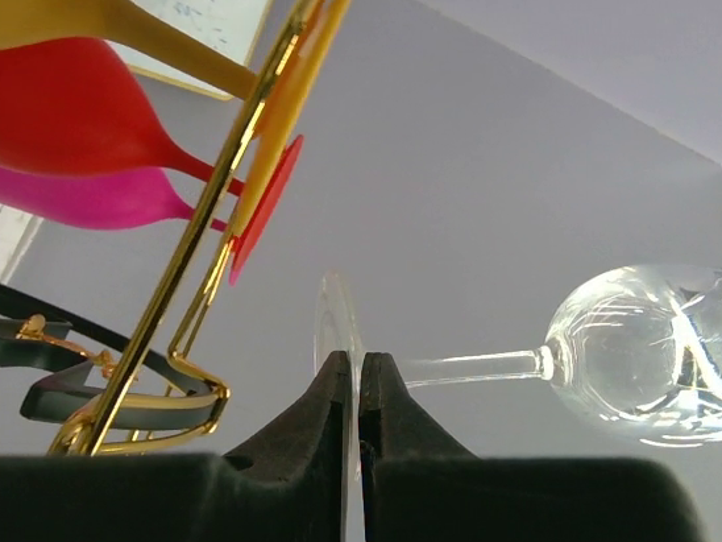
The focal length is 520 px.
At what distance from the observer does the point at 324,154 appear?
0.77 m

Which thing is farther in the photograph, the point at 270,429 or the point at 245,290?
the point at 245,290

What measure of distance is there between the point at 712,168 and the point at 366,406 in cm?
102.6

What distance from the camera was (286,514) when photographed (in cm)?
4.7

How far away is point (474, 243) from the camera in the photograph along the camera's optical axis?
796 mm

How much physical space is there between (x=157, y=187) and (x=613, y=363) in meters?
0.31

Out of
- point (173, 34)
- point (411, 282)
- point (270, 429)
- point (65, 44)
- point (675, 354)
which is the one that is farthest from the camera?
point (411, 282)

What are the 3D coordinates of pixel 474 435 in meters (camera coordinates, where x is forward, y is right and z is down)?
(0.750, 0.168, 0.243)

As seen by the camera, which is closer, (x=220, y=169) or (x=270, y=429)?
(x=270, y=429)

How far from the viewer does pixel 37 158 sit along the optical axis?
0.23 meters

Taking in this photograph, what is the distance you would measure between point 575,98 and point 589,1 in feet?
0.63

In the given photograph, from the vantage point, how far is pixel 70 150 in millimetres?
232

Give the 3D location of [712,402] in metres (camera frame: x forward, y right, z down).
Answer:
(0.164, 0.116, 0.044)

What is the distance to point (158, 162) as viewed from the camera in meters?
0.25

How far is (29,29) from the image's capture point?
0.13 m

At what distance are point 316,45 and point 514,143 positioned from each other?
76.0 cm

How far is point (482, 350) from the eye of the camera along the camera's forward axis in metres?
0.78

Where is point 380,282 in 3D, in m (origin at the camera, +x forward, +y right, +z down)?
(0.763, 0.028, 0.018)

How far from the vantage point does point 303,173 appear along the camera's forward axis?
757 mm

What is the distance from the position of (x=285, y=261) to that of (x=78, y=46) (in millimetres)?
518

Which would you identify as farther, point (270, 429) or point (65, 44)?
point (65, 44)

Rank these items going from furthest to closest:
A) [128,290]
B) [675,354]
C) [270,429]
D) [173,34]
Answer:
[128,290]
[675,354]
[173,34]
[270,429]

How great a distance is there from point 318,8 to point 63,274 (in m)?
0.68
